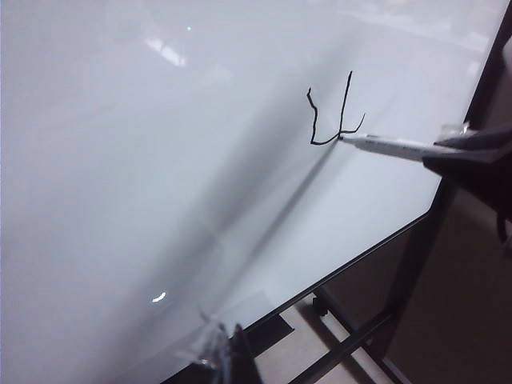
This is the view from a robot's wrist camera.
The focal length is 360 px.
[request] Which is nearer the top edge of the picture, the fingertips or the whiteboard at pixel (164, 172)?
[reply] the whiteboard at pixel (164, 172)
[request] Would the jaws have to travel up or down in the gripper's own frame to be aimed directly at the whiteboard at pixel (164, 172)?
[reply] down
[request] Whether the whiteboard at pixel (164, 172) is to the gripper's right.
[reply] nope
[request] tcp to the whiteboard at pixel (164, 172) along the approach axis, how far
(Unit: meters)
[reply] 0.168 meters
